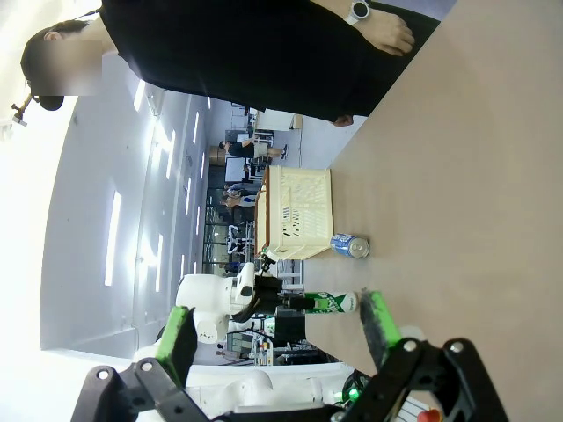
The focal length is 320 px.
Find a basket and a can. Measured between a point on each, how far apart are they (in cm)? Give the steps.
Basket: pixel (300, 198), depth ≈ 86.0 cm
Can: pixel (348, 245), depth ≈ 66.0 cm
Difference in the image plane ≈ 14.4 cm
Depth difference = 86.0 − 66.0 = 20.0 cm
Straight-line distance = √(difference in the image plane² + depth difference²) = √(14.4² + 20.0²) = 24.6 cm
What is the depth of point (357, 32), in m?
0.539
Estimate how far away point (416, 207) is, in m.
0.479
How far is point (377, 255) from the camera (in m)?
0.619
